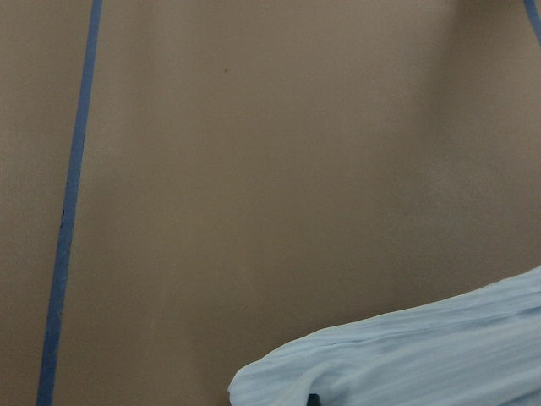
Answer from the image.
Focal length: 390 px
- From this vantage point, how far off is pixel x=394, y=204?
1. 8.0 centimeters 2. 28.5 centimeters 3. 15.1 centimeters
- 2
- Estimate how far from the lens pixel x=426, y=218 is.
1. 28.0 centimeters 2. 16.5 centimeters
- 1
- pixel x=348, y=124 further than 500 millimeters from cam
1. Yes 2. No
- 2
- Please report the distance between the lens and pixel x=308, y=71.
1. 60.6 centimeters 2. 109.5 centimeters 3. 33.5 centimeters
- 3
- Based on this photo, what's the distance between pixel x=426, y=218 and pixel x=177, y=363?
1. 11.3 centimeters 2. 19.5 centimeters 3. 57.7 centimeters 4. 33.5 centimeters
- 2
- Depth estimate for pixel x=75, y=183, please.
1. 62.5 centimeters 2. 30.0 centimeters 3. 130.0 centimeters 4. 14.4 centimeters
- 2
